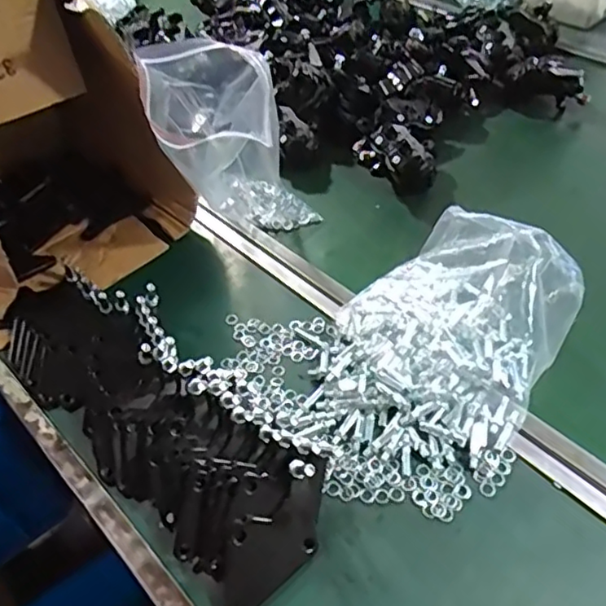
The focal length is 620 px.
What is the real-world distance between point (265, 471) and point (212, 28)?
86.8 cm

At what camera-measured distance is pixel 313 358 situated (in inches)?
23.59

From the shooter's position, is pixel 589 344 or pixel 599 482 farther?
pixel 589 344

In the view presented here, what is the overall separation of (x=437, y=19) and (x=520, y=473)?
32.31 inches

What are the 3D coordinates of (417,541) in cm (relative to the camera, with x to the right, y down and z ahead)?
(8.9, 18.5, 48.2)

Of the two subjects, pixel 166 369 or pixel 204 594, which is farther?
pixel 166 369

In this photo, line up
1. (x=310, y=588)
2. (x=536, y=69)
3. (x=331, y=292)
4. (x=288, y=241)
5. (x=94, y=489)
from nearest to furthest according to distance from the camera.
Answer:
1. (x=310, y=588)
2. (x=94, y=489)
3. (x=331, y=292)
4. (x=288, y=241)
5. (x=536, y=69)

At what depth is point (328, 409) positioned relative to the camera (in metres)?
0.556

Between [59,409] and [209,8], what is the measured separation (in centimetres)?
91.9

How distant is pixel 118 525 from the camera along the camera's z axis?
0.511 meters

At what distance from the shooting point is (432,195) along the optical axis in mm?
761

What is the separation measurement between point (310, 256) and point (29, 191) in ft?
1.217

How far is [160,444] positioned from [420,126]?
0.536m

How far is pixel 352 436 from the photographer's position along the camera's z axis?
0.537 metres

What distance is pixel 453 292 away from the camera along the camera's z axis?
59.4cm

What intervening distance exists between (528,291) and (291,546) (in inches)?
11.59

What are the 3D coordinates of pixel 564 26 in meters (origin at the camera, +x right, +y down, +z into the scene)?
(0.436, -0.461, 1.034)

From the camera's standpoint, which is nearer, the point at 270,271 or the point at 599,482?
the point at 599,482

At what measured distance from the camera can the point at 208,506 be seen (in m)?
0.482

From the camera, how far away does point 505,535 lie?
475mm

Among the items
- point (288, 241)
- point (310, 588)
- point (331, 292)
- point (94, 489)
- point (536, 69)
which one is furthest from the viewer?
point (536, 69)

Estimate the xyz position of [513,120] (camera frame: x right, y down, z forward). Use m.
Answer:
(0.300, -0.261, 0.884)

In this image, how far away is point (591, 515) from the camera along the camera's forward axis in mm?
478
